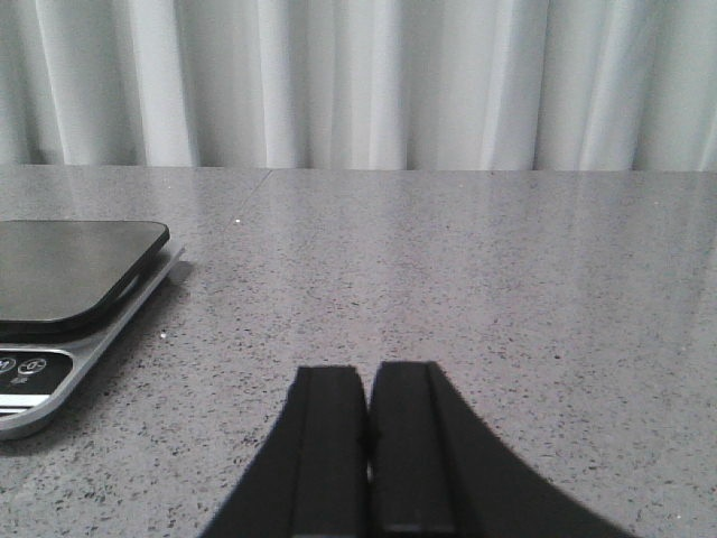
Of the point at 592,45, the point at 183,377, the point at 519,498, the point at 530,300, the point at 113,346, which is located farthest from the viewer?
the point at 592,45

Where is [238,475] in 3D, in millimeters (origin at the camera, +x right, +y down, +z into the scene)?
(-47, 89, 225)

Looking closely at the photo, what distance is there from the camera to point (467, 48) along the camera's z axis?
0.658 metres

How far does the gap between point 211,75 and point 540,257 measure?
477 millimetres

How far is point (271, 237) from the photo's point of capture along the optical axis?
1.541 ft

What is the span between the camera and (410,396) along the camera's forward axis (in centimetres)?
9.5

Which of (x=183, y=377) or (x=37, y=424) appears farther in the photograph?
(x=183, y=377)

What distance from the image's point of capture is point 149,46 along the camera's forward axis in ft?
2.176

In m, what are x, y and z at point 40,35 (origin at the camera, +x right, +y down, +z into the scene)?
(-0.396, -0.278, 0.701)

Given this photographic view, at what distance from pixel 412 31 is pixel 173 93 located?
0.299m

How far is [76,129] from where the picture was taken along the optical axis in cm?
71.3

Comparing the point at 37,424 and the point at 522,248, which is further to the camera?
the point at 522,248

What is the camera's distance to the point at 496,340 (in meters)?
0.320

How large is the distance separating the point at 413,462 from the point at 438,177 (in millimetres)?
594

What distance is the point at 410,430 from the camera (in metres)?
0.086

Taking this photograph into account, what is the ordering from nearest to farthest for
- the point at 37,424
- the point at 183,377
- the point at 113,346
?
the point at 37,424
the point at 183,377
the point at 113,346

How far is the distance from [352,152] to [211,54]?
8.32 inches

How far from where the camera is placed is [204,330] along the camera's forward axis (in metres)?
0.329

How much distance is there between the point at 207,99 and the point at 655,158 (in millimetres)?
564

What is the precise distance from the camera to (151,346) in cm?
31.2

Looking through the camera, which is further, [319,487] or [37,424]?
[37,424]

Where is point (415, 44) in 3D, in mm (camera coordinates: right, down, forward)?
(71, -251, 657)

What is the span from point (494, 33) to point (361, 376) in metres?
0.503
